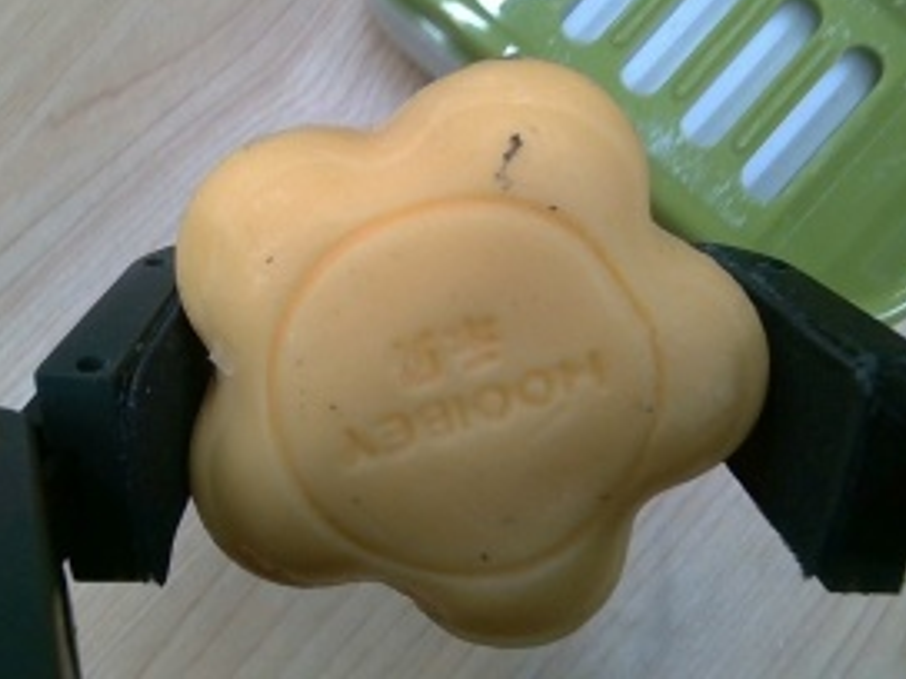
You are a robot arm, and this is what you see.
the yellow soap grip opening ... 0.06 metres
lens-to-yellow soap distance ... 0.06 metres
